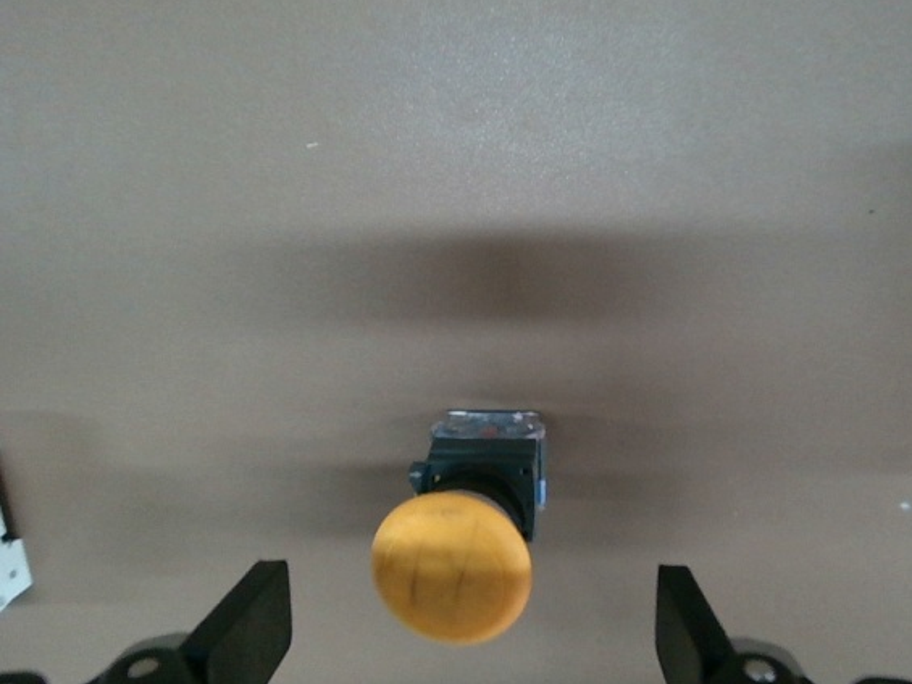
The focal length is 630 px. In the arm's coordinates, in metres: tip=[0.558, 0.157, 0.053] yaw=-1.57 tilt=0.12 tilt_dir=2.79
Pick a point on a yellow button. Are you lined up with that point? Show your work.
Yellow button: at (454, 570)
Going straight down, the gripper lands at: (479, 581)
Offset right in the image: about -0.004 m
Offset up in the image: about 0.015 m
Image right, in the arm's axes = (cos(yaw), sin(yaw)) = (cos(-1.57), sin(-1.57)) = (0.001, -1.000)
Image up, in the arm's axes = (-sin(yaw), cos(yaw)) = (1.000, 0.001)
Move = offset right * image right + offset up * image up = -0.004 * (0.001, -1.000) + 0.015 * (1.000, 0.001) = (0.015, 0.004) m
Goal = tip + move = (0.558, 0.157) + (0.015, 0.004) = (0.573, 0.161) m
Distance to move = sqrt(0.015^2 + 0.004^2) = 0.016 m
Lined up (within 0.02 m)? 0.016 < 0.02, so yes
